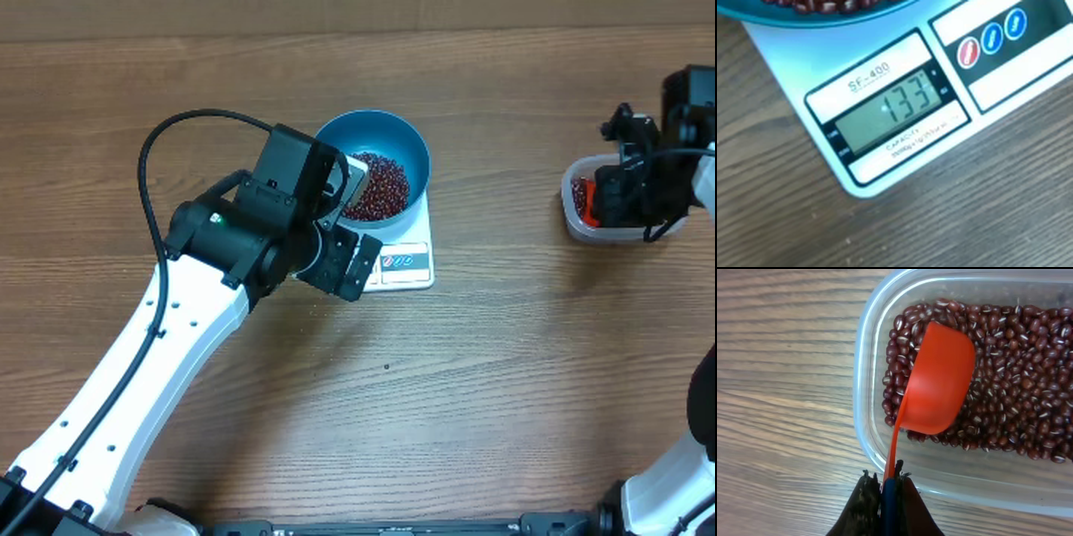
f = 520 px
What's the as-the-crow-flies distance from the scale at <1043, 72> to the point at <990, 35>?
3.4 centimetres.

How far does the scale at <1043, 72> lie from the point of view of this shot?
26.9 centimetres.

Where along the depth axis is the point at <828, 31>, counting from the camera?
25.7 centimetres.

